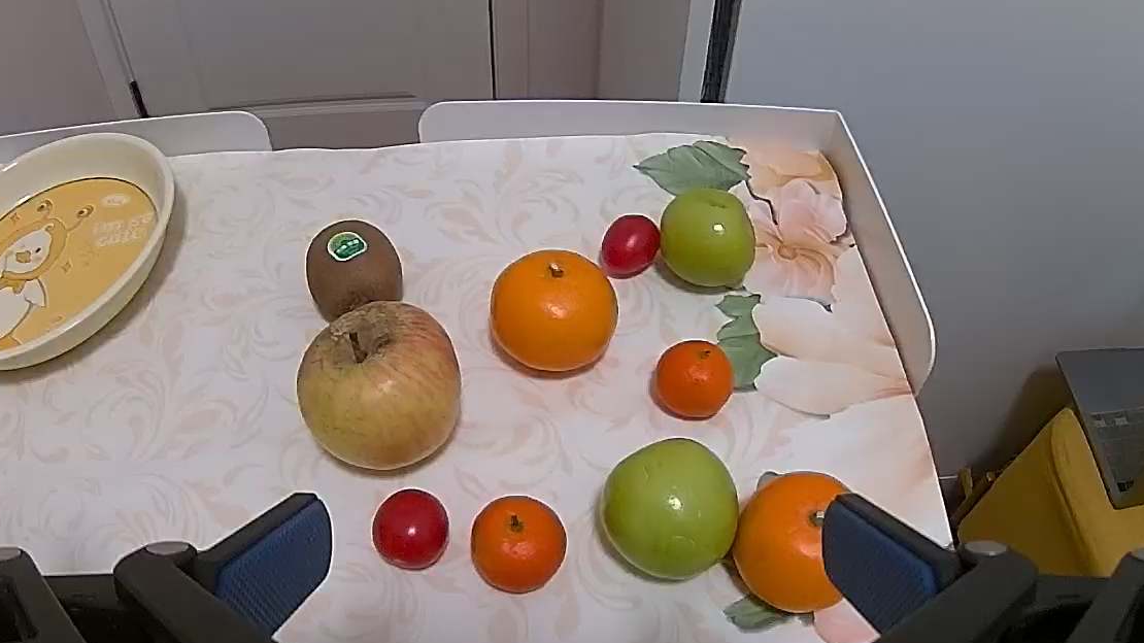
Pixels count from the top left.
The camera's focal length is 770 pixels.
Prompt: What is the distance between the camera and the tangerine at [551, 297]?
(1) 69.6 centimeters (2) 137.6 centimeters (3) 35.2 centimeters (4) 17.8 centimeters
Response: 3

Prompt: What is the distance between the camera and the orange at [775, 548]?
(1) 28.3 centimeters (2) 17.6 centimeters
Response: 1

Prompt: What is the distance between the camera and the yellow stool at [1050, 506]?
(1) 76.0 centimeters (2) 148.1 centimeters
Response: 1

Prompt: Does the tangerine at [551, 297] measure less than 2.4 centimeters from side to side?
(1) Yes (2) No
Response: 2

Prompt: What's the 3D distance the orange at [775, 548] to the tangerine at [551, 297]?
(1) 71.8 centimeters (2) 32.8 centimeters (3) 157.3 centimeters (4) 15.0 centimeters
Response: 4

